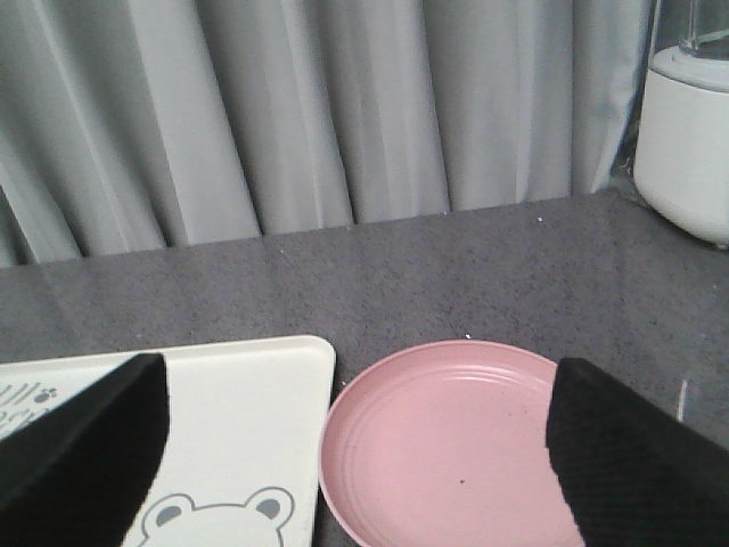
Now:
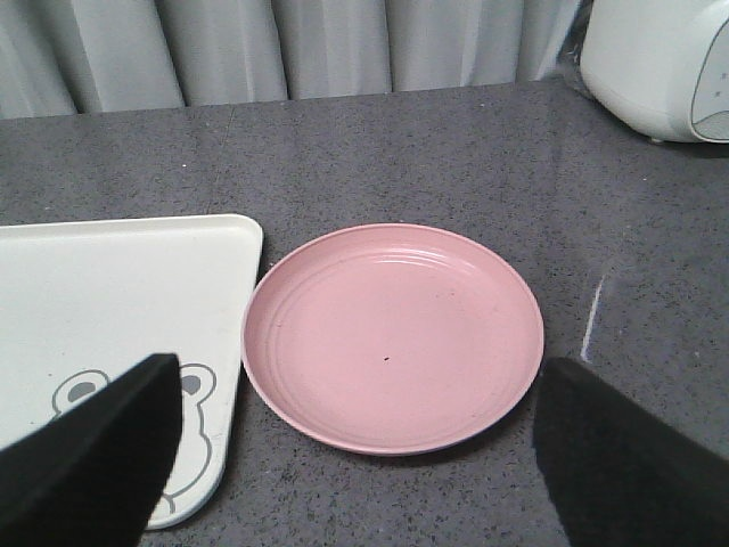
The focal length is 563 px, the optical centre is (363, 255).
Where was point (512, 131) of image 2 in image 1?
[571, 243]
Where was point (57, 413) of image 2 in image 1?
[145, 537]
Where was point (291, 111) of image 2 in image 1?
[356, 234]
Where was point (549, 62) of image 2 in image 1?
[603, 174]
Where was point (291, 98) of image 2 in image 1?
[356, 222]
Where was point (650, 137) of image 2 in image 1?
[715, 244]
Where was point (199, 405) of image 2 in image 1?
[279, 530]
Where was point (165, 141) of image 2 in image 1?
[244, 268]
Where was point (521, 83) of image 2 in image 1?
[576, 197]
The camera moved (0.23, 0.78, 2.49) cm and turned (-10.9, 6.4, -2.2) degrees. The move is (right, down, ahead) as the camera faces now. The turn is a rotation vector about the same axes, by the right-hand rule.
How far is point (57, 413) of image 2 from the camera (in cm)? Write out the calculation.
Match in image 1: (145, 537)
Lens distortion: small
With the camera's turn undone = (145, 537) rotated by (10.9, -6.4, 2.2) degrees = (80, 414)
Disparity in x = 80 - 57 = 23 px
Pixels from centre = 80 - 363 = -283 px
Depth = (focal length × move right - pixels from centre × move ahead) / disparity = (563 × 0.23 - (-283) × 2.49) / 23 = (129.49 - (-704.67)) / 23 = 834.16 / 23 = 36.3 cm
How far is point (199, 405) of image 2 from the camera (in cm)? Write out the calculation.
Match in image 1: (279, 530)
Lens distortion: small
With the camera's turn undone = (279, 530) rotated by (10.9, -6.4, 2.2) degrees = (213, 408)
Disparity in x = 213 - 199 = 14 px
Pixels from centre = 213 - 363 = -150 px
Depth = (focal length × move right - pixels from centre × move ahead) / disparity = (563 × 0.23 - (-150) × 2.49) / 14 = (129.49 - (-373.5)) / 14 = 502.99 / 14 = 35.9 cm
